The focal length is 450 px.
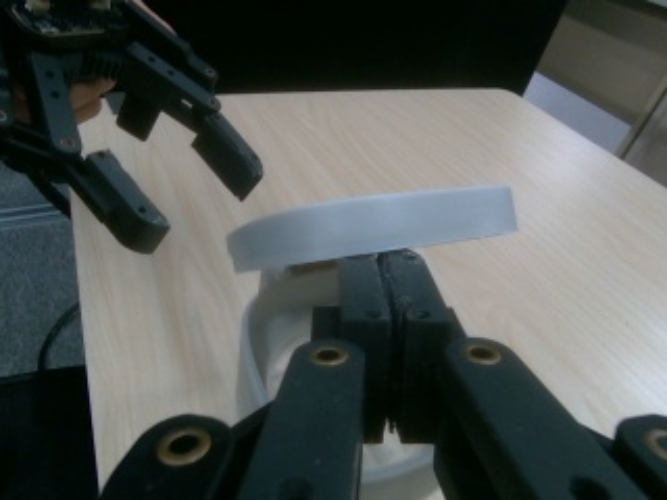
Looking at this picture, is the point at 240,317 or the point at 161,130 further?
the point at 161,130

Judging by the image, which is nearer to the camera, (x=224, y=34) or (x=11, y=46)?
(x=11, y=46)

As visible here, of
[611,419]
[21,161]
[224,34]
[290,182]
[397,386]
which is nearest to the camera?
[397,386]

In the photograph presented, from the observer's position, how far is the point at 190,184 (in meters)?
0.37

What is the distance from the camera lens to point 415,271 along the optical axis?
0.09 meters

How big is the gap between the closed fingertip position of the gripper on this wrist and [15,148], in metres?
0.14

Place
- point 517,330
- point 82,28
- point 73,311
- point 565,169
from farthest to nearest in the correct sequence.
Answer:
point 73,311, point 565,169, point 517,330, point 82,28

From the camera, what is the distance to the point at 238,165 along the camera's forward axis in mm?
229

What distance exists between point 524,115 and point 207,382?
0.55 meters

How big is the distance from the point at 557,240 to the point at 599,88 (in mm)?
1511

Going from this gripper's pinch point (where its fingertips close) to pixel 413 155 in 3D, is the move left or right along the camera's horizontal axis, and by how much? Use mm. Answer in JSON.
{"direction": "right", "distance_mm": 75}

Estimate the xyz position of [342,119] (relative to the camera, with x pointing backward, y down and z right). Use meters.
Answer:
(-0.509, -0.146, 0.011)

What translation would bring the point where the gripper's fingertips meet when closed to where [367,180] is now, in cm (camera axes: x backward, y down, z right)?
(-30.9, -7.1, 2.3)

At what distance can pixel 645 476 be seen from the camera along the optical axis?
2.06 inches

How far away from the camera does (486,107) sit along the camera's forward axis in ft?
2.00

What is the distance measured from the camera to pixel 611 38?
151.0 cm

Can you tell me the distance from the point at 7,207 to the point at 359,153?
4.011ft

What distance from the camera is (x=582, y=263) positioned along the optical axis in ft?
1.24

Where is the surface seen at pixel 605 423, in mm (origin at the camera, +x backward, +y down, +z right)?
(-261, 101, 158)

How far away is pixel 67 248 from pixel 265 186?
1003 mm

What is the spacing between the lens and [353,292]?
0.09 m

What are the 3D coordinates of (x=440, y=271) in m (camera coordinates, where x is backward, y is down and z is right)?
(-0.342, 0.017, 0.081)

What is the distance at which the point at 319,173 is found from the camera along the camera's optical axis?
0.42 metres

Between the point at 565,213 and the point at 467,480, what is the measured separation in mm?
426

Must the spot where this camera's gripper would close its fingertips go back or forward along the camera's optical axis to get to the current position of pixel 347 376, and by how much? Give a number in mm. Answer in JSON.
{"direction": "back", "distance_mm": 47}

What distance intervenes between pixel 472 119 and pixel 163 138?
36.9 centimetres

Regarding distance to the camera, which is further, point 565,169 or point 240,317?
point 565,169
